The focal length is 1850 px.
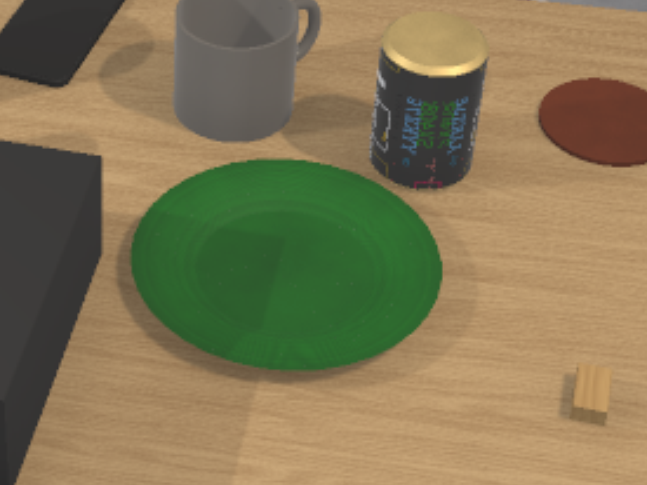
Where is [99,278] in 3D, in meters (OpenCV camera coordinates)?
(-0.150, 0.025, 1.242)

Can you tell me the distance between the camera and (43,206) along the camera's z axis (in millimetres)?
1163

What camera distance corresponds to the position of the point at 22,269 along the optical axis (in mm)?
1119

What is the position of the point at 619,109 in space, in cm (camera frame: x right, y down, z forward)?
(22.1, -10.0, 141.4)

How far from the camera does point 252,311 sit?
122.4 centimetres

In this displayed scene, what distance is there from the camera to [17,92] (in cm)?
138.6

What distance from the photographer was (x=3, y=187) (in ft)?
3.85

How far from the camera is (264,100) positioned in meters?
1.34

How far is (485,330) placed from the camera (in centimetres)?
123.3

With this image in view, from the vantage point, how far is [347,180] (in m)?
1.31

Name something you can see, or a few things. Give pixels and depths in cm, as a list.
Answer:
- phone (57, 24): 144.0 cm
- coaster (608, 123): 140.0 cm
- mug (238, 78): 132.0 cm
- can (427, 100): 127.4 cm
